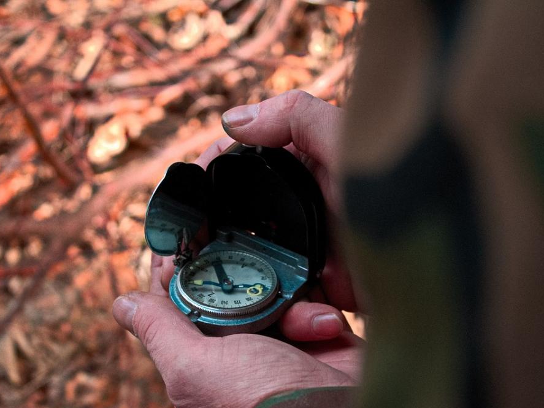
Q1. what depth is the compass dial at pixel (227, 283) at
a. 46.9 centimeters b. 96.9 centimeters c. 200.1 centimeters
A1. a.

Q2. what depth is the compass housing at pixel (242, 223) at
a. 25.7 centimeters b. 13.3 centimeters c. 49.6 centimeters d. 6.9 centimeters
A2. c.

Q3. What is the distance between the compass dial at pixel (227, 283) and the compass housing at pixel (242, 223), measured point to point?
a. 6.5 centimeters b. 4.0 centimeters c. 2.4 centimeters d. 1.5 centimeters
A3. b.

